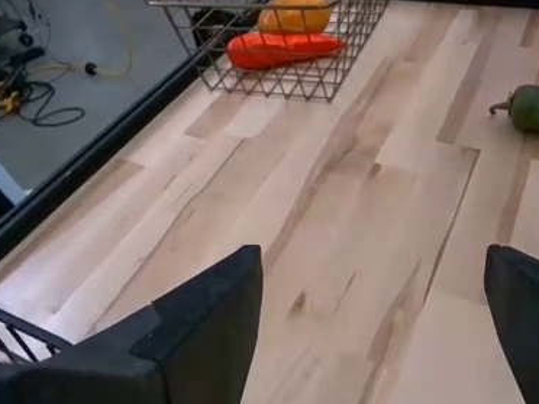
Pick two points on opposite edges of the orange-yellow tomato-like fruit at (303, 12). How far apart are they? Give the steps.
Real size ≈ 8.6 cm
Edge pixels: (261, 12), (331, 12)
Size in pixels = 331 - 261 = 70 px
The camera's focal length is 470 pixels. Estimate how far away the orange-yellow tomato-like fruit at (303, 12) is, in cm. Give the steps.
Depth = focal length * real size / size in pixels = 470 * 8.6 / 70 = 57.7 cm
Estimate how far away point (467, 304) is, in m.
0.320
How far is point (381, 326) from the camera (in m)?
0.318
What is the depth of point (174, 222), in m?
0.417
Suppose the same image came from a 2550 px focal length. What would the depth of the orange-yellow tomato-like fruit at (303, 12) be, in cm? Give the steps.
Depth = focal length * real size / size in pixels = 2550 * 8.6 / 70 = 313.3 cm
